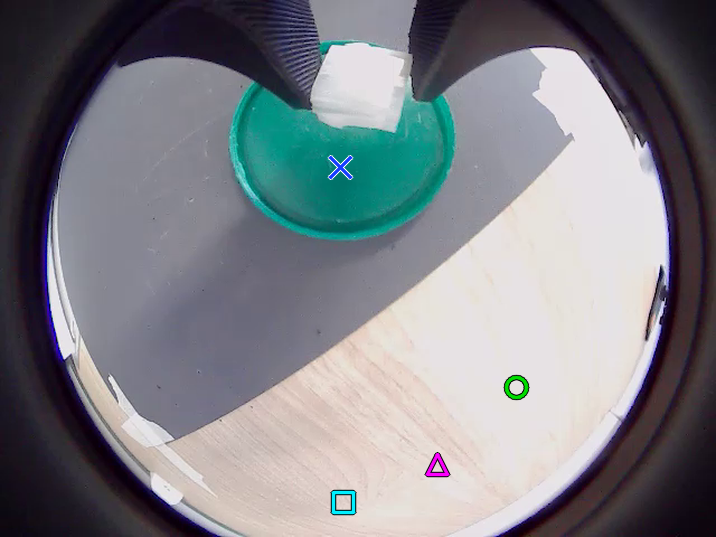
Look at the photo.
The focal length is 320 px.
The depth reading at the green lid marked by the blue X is 111 millimetres.
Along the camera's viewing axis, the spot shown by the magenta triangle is 134 millimetres out.
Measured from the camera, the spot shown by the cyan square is 139 millimetres away.
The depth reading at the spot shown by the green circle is 128 millimetres.
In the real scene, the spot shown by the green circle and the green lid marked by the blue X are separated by 135 millimetres, point to point.
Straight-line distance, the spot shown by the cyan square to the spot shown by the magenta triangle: 72 millimetres.
